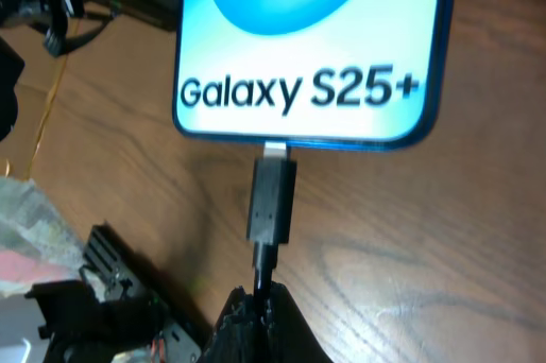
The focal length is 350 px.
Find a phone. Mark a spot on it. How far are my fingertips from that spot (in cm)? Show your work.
Where the fingertips would meet: at (248, 315), depth ~ 9.5 cm
Phone: at (306, 73), depth ~ 8.0 cm
Ahead = object depth - fingertip depth = 8.0 - 9.5 = -1.5 cm
Right of the fingertips ~ 1.3 cm
Down from the fingertips ~ -6.2 cm
Distance = sqrt(ahead**2 + right**2 + down**2) = sqrt((-1.5)**2 + 1.3**2 + (-6.2)**2) = 6.5 cm
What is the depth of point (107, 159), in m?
0.582
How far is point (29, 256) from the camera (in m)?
0.869
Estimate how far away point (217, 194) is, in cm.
42.4
